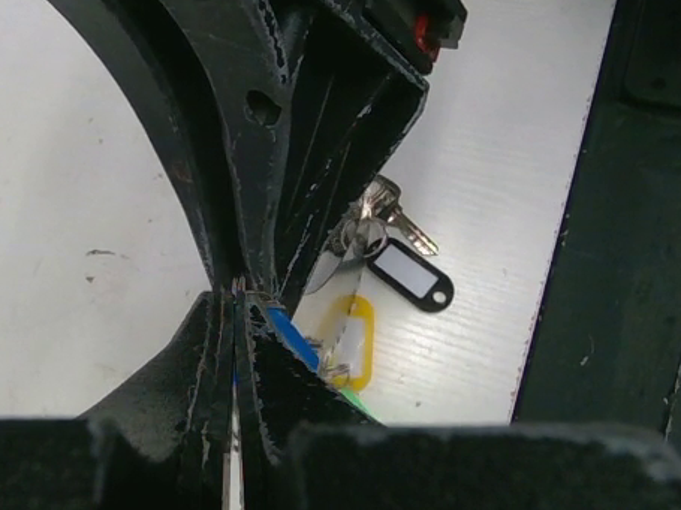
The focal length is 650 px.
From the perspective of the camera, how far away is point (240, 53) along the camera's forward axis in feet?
0.39

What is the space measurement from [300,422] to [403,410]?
0.851 feet

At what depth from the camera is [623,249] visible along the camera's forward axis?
13.14 inches

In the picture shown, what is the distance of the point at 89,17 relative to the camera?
0.412 feet

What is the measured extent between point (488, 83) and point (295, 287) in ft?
0.72

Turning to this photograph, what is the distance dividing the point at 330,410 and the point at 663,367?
281 mm

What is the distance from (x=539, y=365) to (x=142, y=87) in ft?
0.81

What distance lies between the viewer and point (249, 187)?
0.492 ft

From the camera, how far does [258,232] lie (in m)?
0.16

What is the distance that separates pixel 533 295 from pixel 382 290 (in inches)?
2.84

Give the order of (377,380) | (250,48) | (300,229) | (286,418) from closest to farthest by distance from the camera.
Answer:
1. (286,418)
2. (250,48)
3. (300,229)
4. (377,380)

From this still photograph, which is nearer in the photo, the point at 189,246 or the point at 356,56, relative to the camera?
the point at 356,56

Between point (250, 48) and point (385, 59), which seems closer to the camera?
point (250, 48)

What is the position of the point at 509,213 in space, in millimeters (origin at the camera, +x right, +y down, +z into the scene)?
(83, -22, 344)

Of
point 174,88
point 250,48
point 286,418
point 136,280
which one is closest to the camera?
point 286,418

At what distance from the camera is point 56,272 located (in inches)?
14.23

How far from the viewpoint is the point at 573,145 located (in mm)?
347

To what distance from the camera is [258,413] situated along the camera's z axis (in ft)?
0.26

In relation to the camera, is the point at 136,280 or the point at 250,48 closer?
the point at 250,48

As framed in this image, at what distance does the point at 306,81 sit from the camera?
0.15m

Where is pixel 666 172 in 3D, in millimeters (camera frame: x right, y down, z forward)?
(156, -41, 339)

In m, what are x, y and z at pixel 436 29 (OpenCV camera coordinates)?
(0.024, -0.057, 0.167)

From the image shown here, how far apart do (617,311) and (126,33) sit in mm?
274
